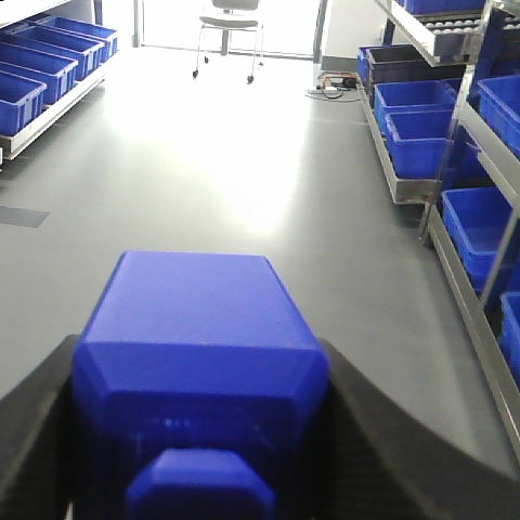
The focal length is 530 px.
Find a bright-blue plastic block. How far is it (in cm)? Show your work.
Location: (191, 484)
Opposite edges: (130, 484), (265, 484)
Span in pixels = 265 - 130 = 135 px
True span: about 2.0 cm
Depth = focal length * true span / span in pixels = 530 * 2.0 / 135 = 7.9 cm
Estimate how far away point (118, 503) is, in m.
0.09
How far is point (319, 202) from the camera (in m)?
2.43
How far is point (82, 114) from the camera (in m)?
3.34
